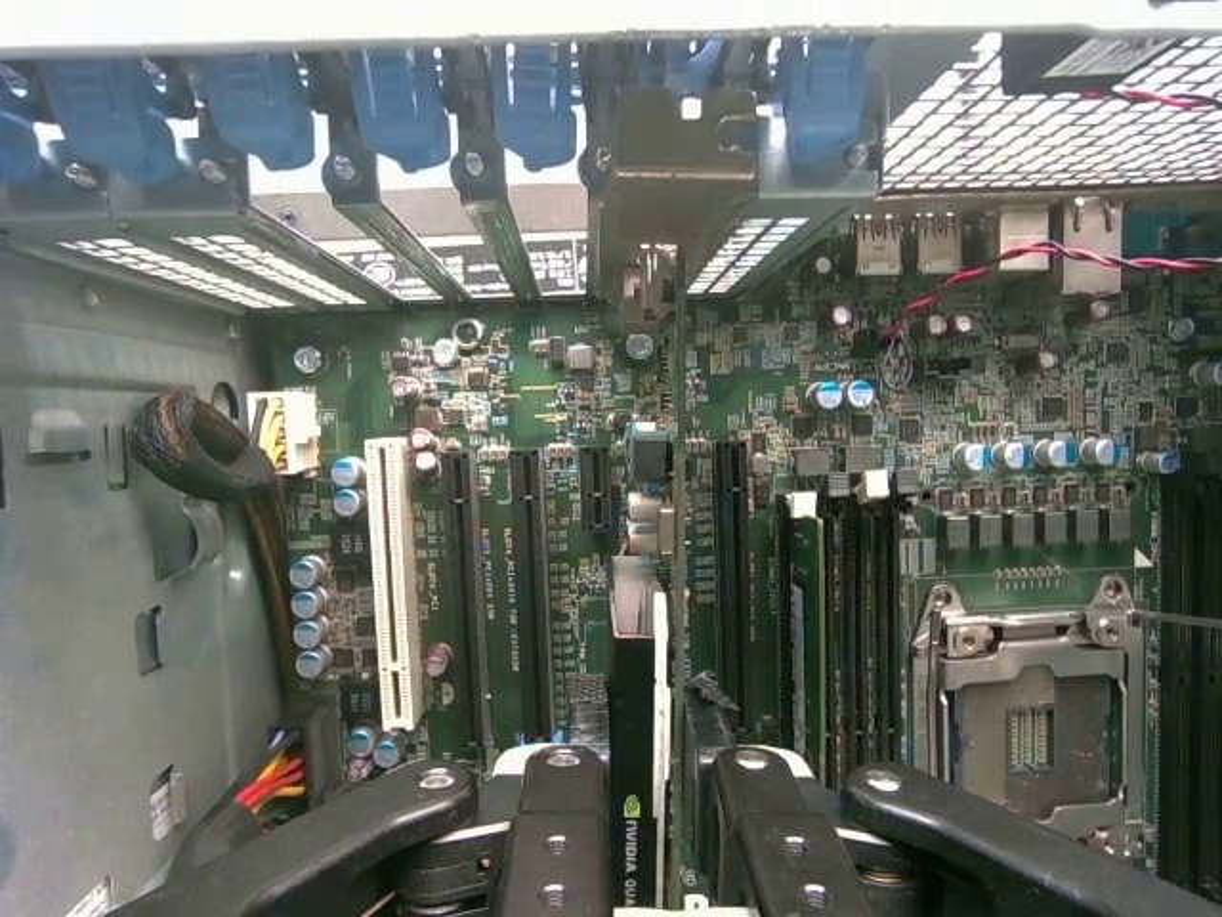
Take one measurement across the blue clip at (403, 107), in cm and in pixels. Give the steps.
True span: about 1.2 cm
Opposite edges: (357, 118), (441, 100)
Span in pixels = sqrt((441 - 357)^2 + (118 - 100)^2) = 86 px
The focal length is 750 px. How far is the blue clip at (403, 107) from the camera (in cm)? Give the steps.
Distance = focal length * true span / span in pixels = 750 * 1.2 / 86 = 10.5 cm
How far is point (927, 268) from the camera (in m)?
0.216
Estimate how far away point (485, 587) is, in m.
0.232
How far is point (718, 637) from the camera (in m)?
0.231
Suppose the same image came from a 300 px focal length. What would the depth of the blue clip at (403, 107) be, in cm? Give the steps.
Distance = focal length * true span / span in pixels = 300 * 1.2 / 86 = 4.2 cm
